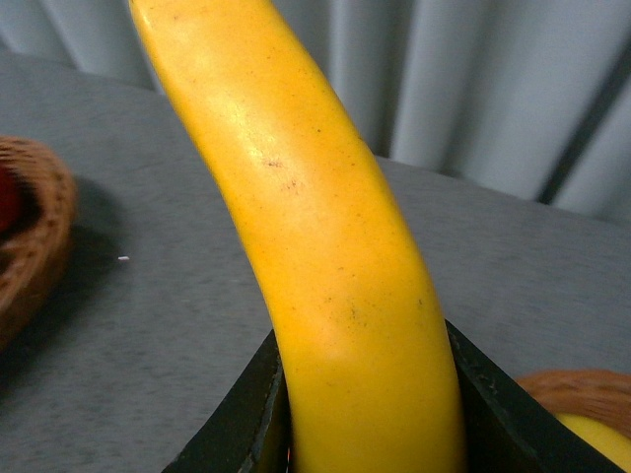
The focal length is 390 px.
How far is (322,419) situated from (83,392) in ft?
0.898

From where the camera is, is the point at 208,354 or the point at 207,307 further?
the point at 207,307

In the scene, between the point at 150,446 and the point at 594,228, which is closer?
the point at 150,446

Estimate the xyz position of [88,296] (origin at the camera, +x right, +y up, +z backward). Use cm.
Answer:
(-18.9, -4.6, -32.4)

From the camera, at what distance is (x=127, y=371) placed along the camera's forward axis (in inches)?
11.14

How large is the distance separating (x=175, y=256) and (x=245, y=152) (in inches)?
11.50

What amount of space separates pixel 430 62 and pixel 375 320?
338 millimetres

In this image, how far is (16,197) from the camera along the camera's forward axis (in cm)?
35.6

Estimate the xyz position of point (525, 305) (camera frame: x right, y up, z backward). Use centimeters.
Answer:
(16.2, -5.0, -30.1)

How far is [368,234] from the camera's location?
0.242ft

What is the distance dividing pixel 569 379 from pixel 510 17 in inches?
11.08

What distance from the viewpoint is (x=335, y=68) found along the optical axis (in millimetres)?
390

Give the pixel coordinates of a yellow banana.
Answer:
[315,237]

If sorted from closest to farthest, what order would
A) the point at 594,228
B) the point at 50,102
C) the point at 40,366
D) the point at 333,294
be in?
the point at 333,294 < the point at 40,366 < the point at 594,228 < the point at 50,102

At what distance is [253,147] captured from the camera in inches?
3.03

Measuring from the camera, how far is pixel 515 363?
27.3cm

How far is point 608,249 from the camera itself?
13.08 inches

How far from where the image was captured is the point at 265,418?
6.9 cm
